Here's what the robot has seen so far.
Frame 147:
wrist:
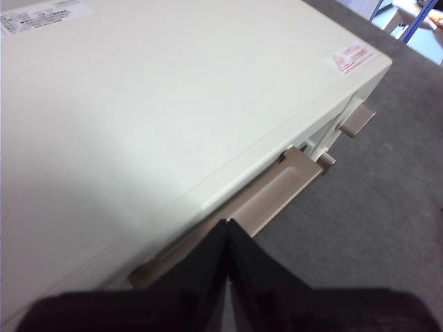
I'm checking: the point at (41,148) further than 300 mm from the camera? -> No
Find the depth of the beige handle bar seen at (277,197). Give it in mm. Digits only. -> 192
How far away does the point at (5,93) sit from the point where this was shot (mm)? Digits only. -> 181
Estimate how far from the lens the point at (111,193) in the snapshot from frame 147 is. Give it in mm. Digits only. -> 157
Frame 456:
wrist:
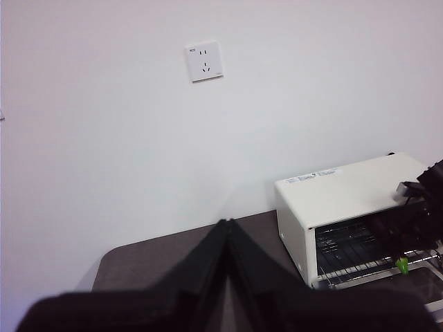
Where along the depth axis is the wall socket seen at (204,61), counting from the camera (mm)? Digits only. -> 831
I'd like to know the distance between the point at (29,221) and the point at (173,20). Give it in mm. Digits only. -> 697
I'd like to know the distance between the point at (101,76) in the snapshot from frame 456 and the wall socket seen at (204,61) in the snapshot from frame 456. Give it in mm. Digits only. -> 266
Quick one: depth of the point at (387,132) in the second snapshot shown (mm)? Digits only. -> 1016
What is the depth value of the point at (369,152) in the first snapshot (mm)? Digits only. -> 497
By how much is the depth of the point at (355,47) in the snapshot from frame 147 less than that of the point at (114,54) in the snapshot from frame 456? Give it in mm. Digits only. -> 515
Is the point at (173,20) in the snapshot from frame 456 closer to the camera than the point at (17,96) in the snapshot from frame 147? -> No
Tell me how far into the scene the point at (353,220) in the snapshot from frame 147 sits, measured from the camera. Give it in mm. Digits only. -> 417
